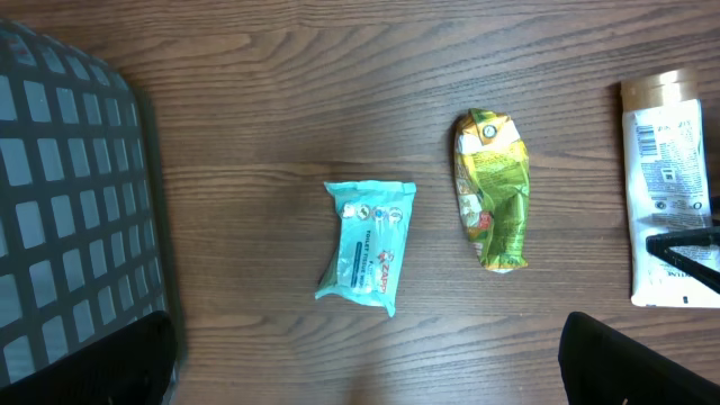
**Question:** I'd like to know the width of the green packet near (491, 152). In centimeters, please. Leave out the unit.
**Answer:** 6.3

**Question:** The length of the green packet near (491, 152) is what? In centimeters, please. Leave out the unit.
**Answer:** 13.0

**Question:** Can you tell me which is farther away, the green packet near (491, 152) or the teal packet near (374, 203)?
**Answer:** teal packet

